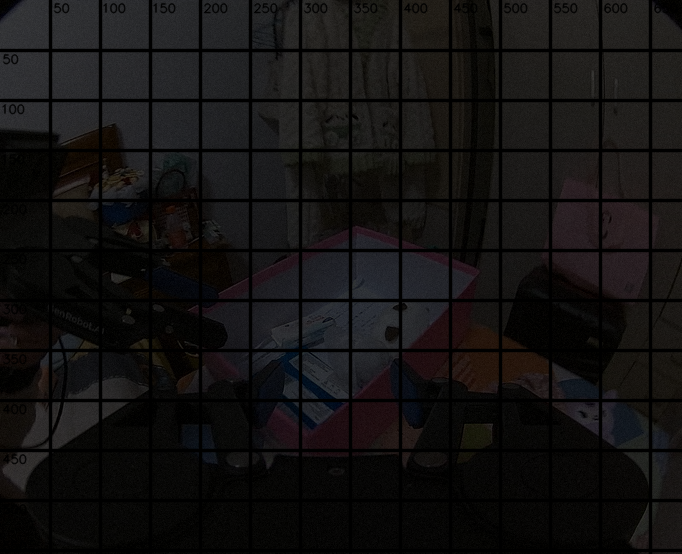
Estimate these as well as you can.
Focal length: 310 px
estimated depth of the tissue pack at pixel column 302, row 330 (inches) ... 16.2
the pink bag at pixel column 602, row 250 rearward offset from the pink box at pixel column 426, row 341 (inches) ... 12.6
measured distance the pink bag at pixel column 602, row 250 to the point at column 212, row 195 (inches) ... 60.6
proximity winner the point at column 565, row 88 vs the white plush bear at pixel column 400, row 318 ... white plush bear at pixel column 400, row 318
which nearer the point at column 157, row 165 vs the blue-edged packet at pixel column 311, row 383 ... blue-edged packet at pixel column 311, row 383
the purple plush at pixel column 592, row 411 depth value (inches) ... 9.9
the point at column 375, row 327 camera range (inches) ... 15.0
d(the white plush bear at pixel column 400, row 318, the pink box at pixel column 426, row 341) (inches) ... 2.8
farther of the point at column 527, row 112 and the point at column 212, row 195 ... point at column 212, row 195
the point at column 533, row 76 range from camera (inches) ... 24.6
